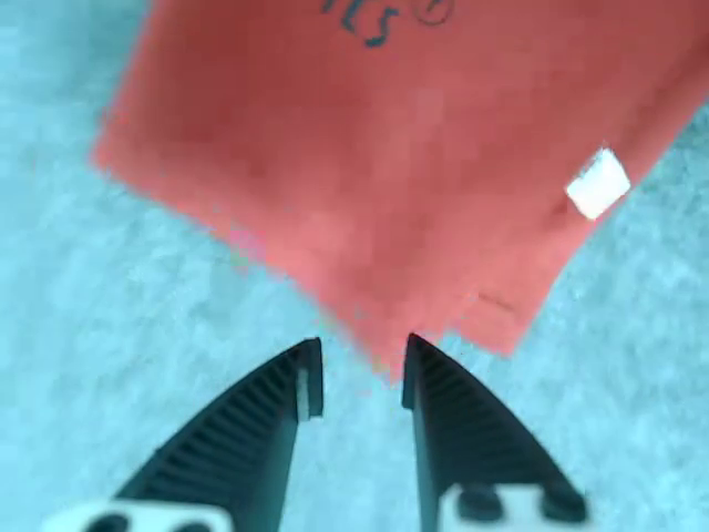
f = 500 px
Let me know whether the small white label at (598,184) is farther from the camera than 10 centimetres.
Yes
is the spot at pixel (23,285) nearer to camera compared to the spot at pixel (636,134)
No
In this picture, how far from the camera is the spot at pixel (696,394)? Use centimetres. Digits only.
20.2
Depth estimate for the spot at pixel (79,155), please. Use centimetres. Digits only.
17.2
